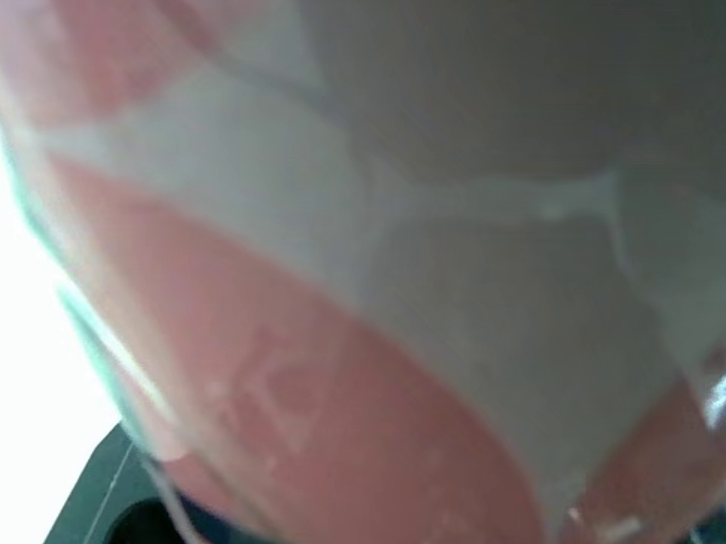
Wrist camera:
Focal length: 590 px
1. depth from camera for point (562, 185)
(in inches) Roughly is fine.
approx. 4 in
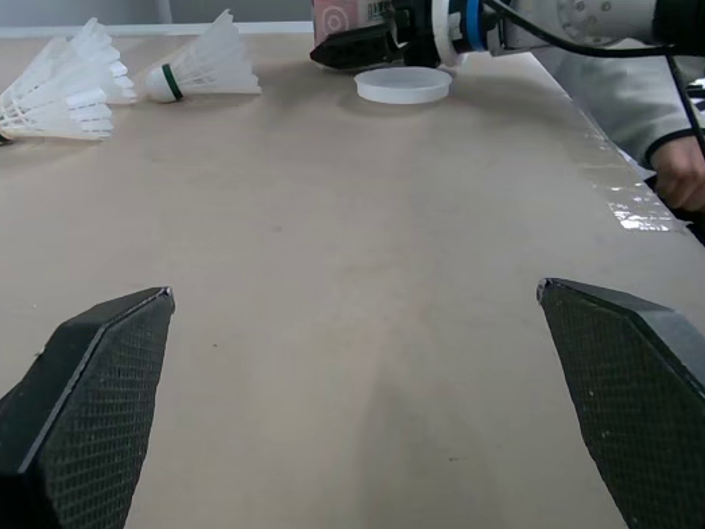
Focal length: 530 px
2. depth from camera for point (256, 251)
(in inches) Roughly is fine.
approx. 8 in
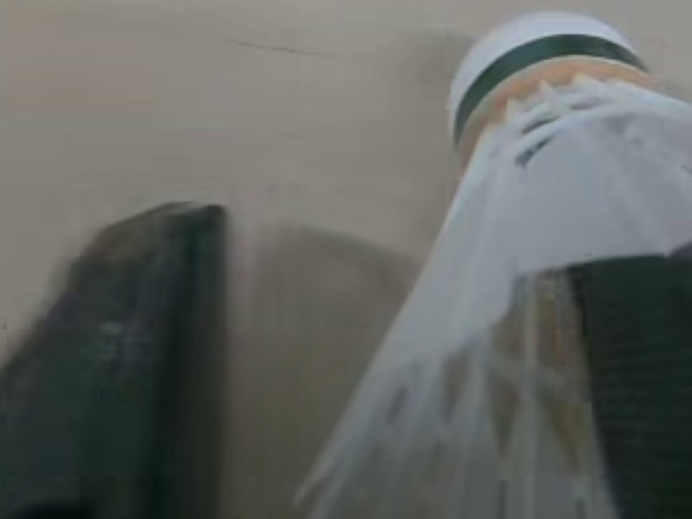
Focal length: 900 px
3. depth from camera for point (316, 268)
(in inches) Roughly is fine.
approx. 4 in
